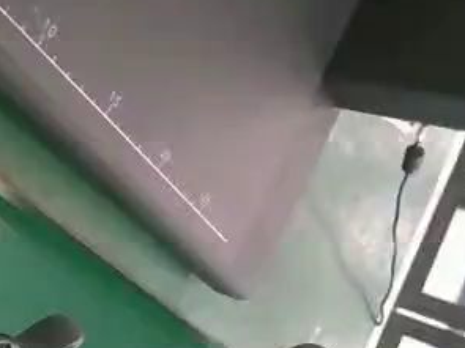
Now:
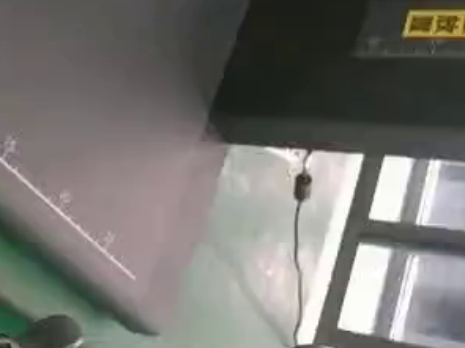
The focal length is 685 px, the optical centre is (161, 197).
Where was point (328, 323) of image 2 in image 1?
[412, 288]
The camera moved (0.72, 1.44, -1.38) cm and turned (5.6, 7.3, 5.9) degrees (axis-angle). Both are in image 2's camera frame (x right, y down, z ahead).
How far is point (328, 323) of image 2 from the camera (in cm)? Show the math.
In image 1: (412, 288)
Lens distortion: small
Corrected for the turn = (412, 288) rotated by (-5.6, -7.3, -5.9) degrees = (331, 331)
Parallax in y = 331 - 323 = 8 px, too small to triangulate
Estimated depth: about 252.7 cm
